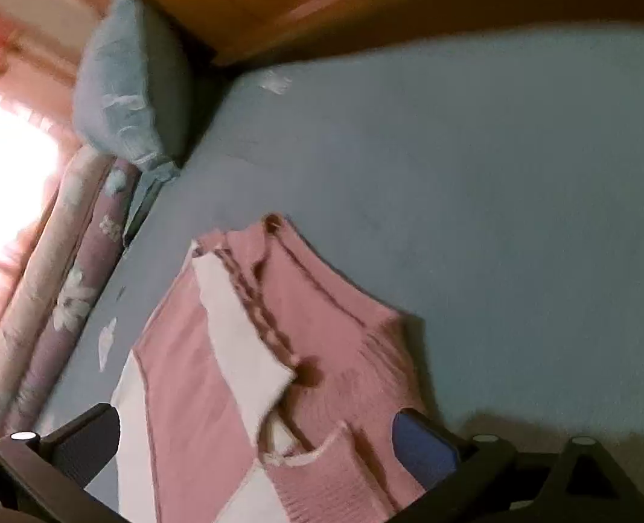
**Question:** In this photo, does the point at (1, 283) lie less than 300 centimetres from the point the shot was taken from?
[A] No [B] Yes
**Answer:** B

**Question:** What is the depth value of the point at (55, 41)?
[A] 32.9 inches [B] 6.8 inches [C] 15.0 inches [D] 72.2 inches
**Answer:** D

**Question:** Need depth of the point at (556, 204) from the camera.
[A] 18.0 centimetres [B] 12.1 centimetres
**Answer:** A

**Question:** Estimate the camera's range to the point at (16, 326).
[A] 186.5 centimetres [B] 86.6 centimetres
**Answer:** B

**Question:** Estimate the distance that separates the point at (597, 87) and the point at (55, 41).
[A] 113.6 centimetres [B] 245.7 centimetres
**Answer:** B

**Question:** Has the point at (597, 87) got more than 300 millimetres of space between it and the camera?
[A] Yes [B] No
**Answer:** B

